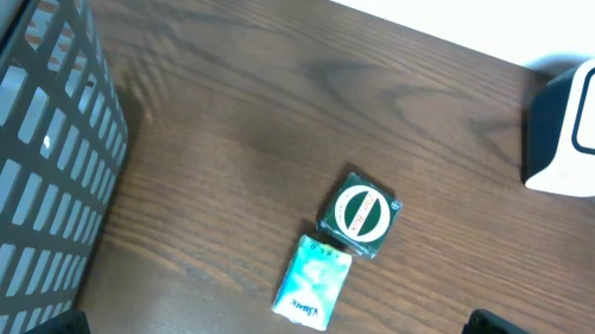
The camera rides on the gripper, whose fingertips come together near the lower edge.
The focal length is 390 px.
### The teal pack near column 320, row 265: how far in front of the fingers, along the direction the hand points? (in centimetres) Leave out the unit.
22.0

### If you want to line up with the teal pack near column 320, row 265, is it a left or a right move?
right

### Tell me the distance from the viewpoint to the white barcode scanner. (in centimetres) Leave out the unit.
37.1

### Must the end effector translate rightward to align with the white barcode scanner?
Yep.

